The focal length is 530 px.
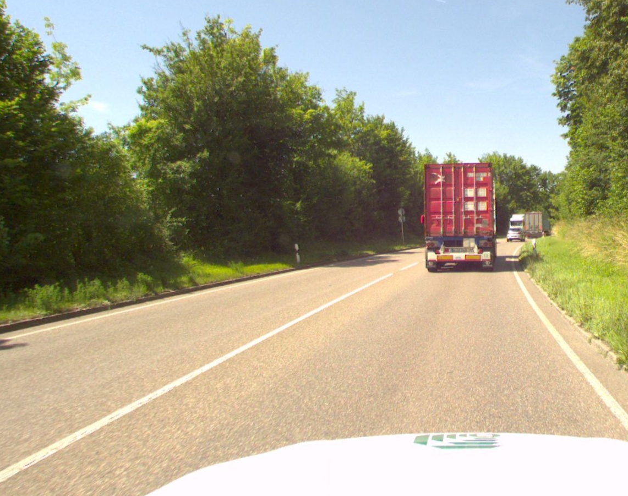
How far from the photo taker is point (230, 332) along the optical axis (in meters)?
8.28

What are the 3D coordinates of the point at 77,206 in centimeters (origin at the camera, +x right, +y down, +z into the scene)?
(-595, -113, 1621)

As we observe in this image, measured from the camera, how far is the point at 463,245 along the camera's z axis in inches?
698

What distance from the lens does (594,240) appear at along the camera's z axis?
60.8 ft

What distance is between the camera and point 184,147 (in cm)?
2602

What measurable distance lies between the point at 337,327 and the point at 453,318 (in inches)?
71.9

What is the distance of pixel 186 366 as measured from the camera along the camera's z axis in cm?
635

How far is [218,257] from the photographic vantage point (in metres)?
24.1

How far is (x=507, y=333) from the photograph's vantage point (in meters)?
7.00

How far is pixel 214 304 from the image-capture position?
11.5m

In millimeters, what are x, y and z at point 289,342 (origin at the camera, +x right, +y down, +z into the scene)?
(-236, 1210, 7333)

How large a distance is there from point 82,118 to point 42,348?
11304mm

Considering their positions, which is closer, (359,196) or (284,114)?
(284,114)

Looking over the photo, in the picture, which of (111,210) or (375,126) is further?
(375,126)

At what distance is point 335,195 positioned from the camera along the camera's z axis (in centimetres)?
4020

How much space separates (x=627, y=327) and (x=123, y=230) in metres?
16.0

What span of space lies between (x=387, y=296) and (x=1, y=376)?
6586mm

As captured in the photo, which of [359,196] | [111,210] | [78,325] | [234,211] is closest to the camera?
[78,325]

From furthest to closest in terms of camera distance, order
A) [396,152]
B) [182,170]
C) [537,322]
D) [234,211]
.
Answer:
[396,152] > [234,211] > [182,170] > [537,322]

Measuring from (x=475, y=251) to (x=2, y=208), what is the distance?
42.3ft

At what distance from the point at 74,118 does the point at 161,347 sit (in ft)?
38.3

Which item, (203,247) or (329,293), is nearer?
(329,293)

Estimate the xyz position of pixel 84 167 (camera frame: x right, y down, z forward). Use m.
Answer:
(-5.98, -2.21, 16.72)
